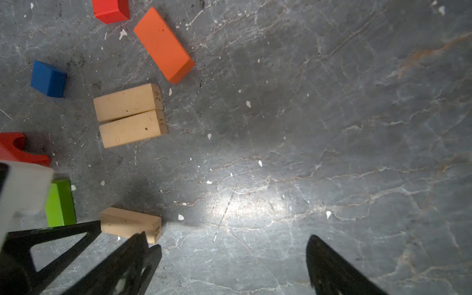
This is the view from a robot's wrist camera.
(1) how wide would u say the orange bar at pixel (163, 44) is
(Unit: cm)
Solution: About 3.0 cm.
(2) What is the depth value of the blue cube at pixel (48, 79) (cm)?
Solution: About 19.1 cm.
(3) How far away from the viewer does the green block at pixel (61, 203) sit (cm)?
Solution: About 21.4 cm.
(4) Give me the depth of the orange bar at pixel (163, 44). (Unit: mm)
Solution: About 157 mm.
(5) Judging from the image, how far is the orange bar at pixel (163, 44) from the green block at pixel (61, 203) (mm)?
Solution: About 229 mm.
